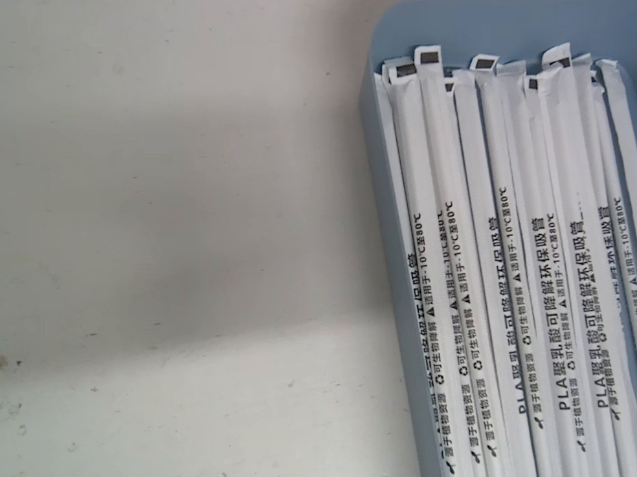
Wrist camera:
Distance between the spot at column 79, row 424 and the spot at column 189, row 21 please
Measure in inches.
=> Approx. 6.8 in.
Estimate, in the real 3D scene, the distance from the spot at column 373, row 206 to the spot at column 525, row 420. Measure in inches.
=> Approx. 4.9 in.
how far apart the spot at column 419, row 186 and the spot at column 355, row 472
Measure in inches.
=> Approx. 5.1 in.
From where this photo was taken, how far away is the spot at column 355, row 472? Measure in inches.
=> Approx. 7.6 in.
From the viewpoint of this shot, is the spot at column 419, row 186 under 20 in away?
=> Yep.
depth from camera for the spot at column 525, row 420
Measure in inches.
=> Approx. 8.0 in.
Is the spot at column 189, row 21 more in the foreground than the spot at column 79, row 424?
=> Nope.
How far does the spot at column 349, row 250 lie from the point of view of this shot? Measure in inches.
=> Approx. 8.2 in.
